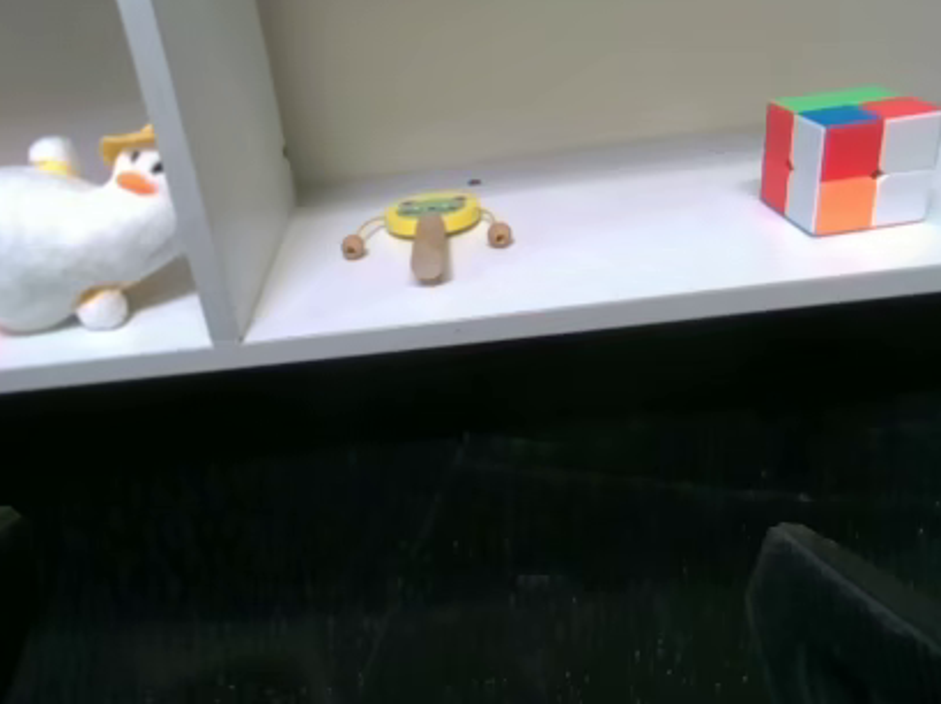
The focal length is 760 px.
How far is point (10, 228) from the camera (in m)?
0.325
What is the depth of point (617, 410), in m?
0.383
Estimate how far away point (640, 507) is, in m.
0.323
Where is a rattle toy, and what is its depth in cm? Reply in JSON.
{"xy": [431, 217], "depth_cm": 38.0}
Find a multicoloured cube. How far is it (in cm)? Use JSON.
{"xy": [854, 136], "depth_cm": 30.8}
